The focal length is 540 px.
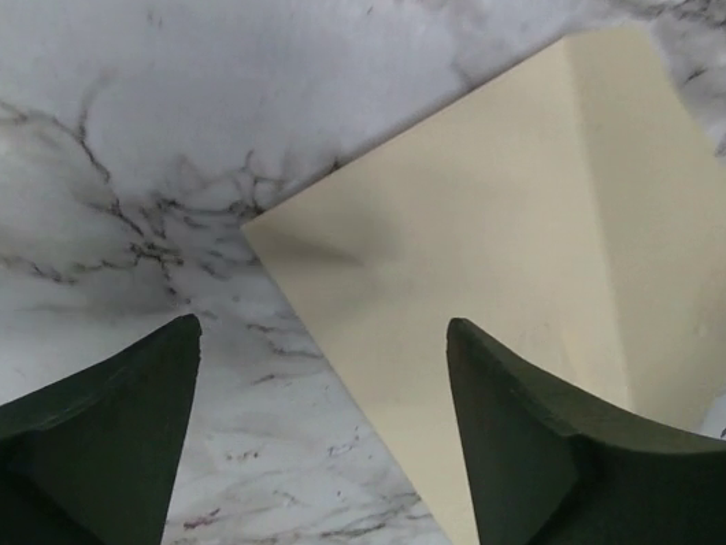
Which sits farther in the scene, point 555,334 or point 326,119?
point 555,334

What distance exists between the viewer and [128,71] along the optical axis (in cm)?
12.5

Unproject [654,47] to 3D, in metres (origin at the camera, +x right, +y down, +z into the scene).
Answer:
(0.094, -0.073, 0.174)

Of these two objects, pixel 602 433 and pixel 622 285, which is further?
pixel 622 285

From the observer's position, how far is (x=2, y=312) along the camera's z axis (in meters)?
0.14

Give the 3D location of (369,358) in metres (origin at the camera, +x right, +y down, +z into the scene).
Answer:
(0.002, 0.031, 0.194)

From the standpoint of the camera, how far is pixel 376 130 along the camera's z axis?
15.4 centimetres

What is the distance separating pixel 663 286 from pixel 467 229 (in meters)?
0.11

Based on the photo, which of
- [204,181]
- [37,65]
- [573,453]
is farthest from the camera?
[204,181]

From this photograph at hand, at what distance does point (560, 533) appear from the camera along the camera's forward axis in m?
0.07

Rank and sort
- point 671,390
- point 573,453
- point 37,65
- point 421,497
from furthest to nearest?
1. point 671,390
2. point 421,497
3. point 37,65
4. point 573,453

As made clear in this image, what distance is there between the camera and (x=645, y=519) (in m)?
0.06

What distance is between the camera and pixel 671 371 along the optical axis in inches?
10.50

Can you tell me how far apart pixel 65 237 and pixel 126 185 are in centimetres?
2.2

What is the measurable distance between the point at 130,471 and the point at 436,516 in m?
0.19

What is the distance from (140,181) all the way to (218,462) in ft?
0.35

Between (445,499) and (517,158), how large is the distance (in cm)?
16.1

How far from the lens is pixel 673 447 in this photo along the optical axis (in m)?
0.07

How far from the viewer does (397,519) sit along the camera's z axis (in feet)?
0.81

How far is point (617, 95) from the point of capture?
0.583 feet

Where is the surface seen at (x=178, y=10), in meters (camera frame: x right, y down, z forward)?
(-0.043, -0.062, 0.123)

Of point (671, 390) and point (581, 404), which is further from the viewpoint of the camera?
point (671, 390)

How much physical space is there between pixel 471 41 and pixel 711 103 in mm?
104
